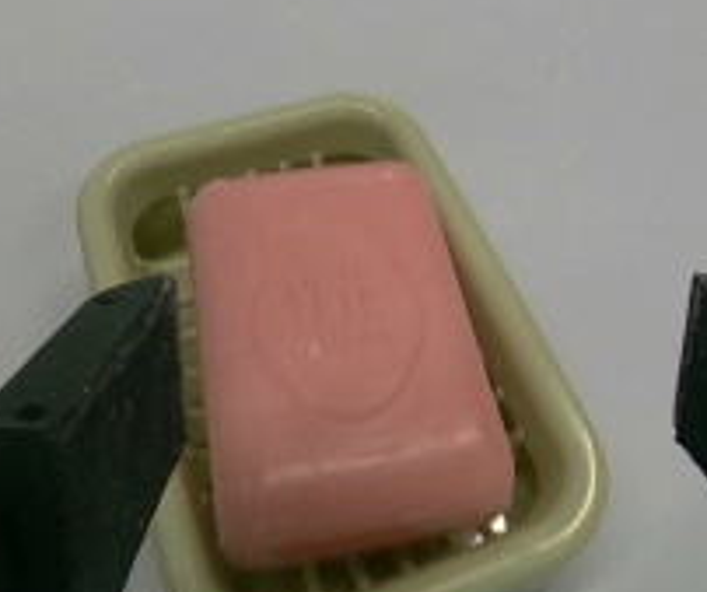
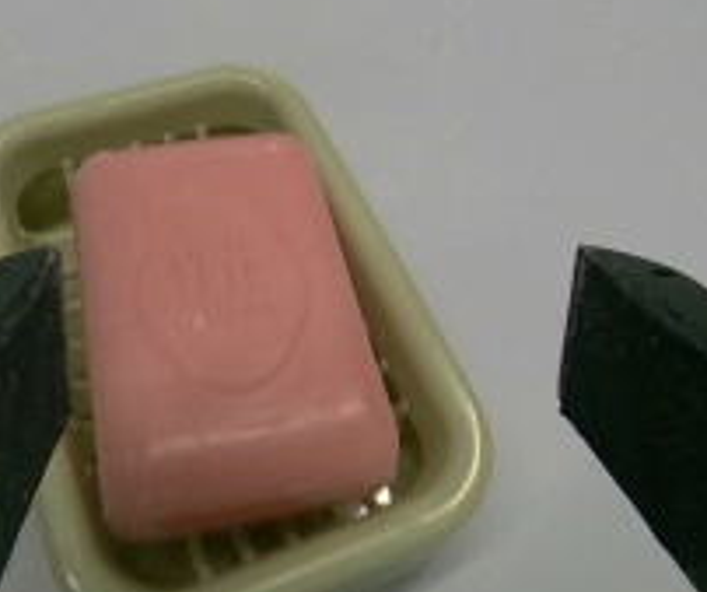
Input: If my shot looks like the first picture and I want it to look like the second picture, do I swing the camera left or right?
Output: Right
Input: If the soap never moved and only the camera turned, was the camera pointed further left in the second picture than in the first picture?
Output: No
